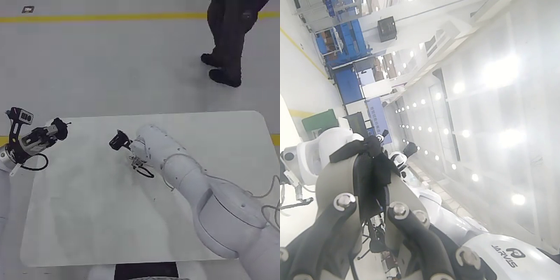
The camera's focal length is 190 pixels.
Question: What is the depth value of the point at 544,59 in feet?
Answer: 10.8 feet

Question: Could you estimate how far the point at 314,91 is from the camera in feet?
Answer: 11.3 feet

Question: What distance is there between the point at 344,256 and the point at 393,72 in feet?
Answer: 23.3 feet

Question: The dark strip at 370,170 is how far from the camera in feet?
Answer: 0.4 feet

